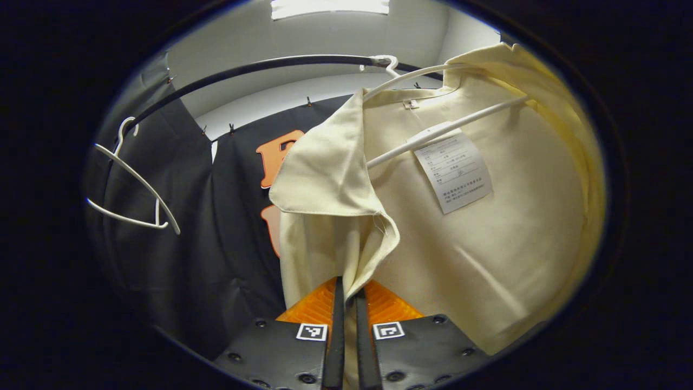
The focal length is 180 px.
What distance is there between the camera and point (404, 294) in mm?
123

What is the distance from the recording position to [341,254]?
0.137 meters

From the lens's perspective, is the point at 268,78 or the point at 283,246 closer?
the point at 283,246

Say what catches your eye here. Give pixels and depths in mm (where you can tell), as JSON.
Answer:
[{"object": "empty white hanger", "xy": [130, 189]}, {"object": "cream shirt", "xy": [487, 227], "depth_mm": 114}]

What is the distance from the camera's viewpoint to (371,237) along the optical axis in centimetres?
13.5

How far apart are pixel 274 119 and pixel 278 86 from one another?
96.9cm

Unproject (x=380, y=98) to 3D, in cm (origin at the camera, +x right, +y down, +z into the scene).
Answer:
(4.1, -13.5, 17.4)

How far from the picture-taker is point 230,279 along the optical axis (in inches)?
22.08

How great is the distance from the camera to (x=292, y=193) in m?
0.125

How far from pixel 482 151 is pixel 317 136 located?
159 mm

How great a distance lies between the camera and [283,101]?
126.8 cm

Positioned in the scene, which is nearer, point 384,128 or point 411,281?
point 411,281

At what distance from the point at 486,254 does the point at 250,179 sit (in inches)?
35.04

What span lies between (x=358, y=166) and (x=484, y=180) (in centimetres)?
11.7

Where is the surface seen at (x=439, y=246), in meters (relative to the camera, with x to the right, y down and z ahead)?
(0.081, 0.049, 0.130)

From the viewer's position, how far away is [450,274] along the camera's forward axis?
0.391 ft

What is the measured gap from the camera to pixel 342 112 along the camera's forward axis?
0.549ft

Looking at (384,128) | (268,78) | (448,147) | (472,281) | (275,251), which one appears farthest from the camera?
(268,78)
